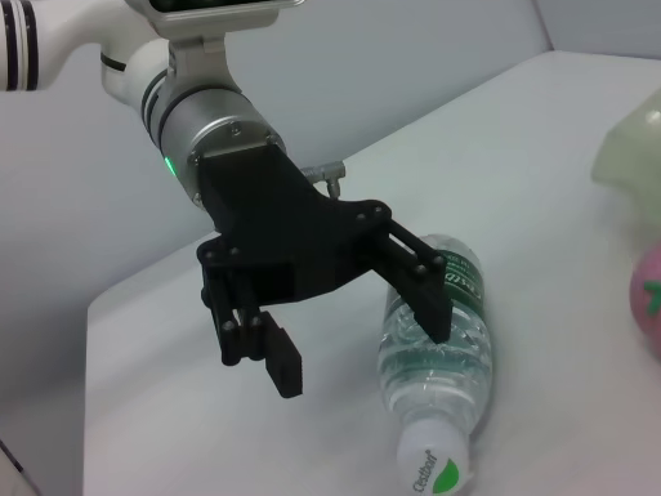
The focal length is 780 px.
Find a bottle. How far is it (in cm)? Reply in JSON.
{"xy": [434, 383], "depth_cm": 37.2}
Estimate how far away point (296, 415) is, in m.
0.48
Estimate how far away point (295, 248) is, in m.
0.33
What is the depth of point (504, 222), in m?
0.59
